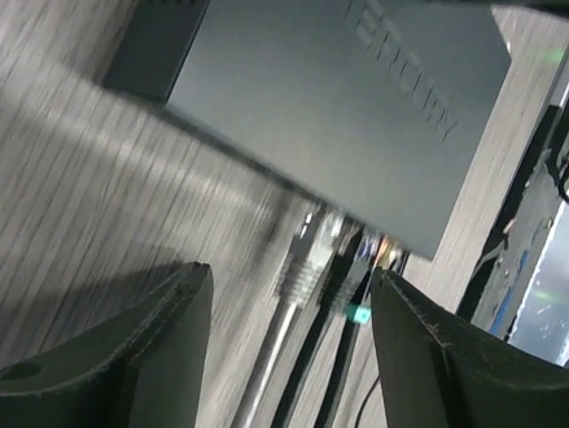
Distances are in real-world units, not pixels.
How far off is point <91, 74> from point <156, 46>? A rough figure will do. around 2cm
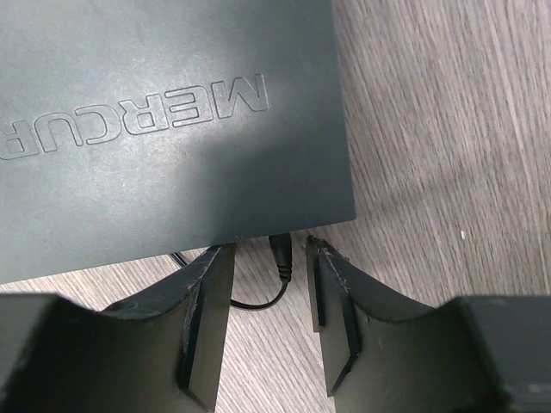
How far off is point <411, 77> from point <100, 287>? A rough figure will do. around 17cm
